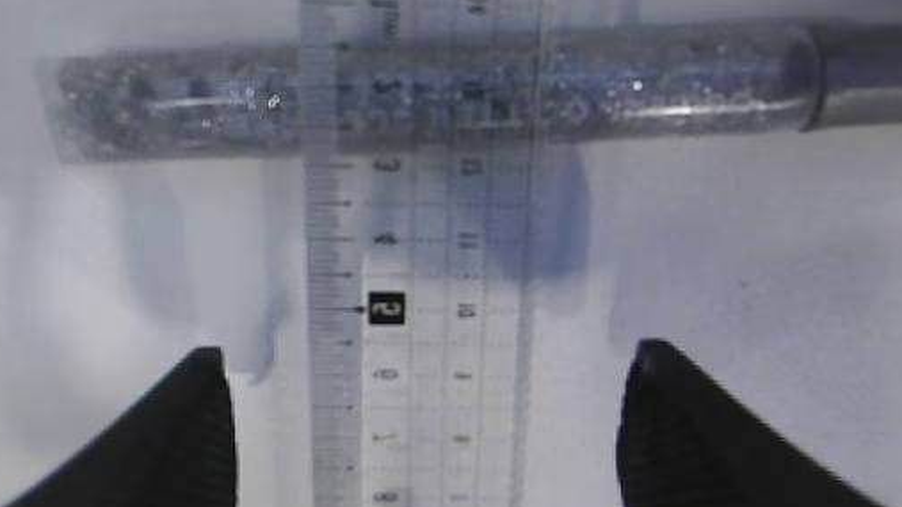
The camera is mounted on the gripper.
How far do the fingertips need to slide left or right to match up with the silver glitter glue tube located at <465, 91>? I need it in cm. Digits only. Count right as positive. +0.5
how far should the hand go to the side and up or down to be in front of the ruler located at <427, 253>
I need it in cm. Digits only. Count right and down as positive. [+0.1, -1.7]
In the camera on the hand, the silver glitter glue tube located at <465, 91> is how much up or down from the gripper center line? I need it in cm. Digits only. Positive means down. -3.9
